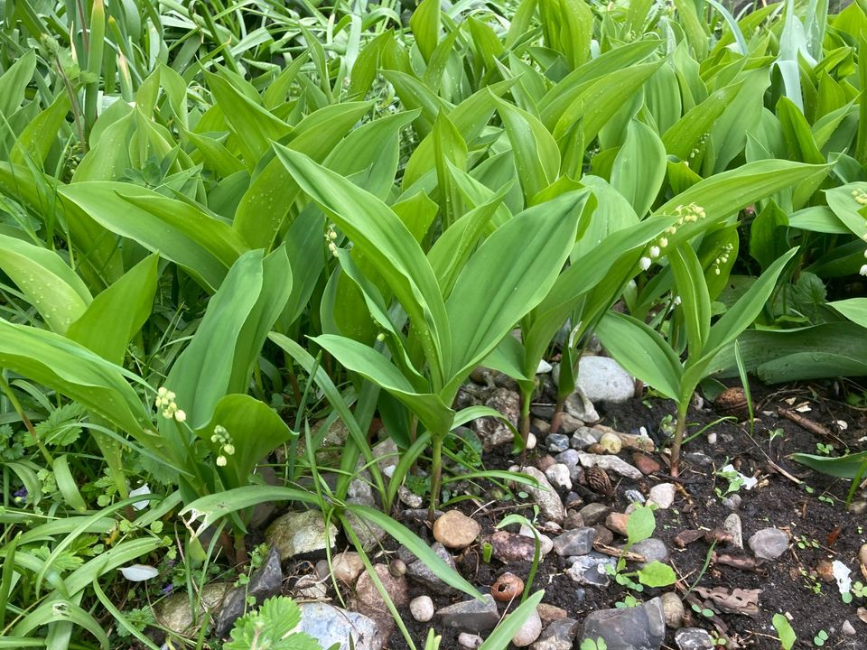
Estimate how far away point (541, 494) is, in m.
0.550
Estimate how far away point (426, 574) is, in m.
0.493
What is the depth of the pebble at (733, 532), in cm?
54.2
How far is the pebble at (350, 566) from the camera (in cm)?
50.1
